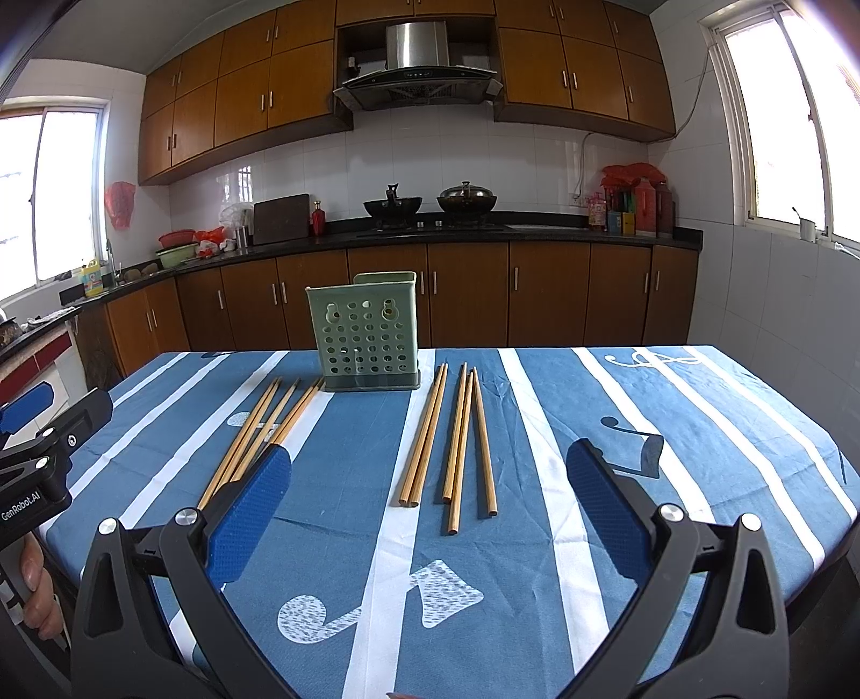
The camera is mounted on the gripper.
Relative to the camera, the chopstick located at (476, 384) sits at a depth of 16.8 inches.
From the viewpoint of this photo, the range hood located at (419, 73) is 47.8 inches away.
The green perforated utensil holder located at (365, 328) has a depth from the camera of 15.5 inches.
To fit around the green perforated utensil holder located at (365, 328), the fingers should spread 5.0 inches.
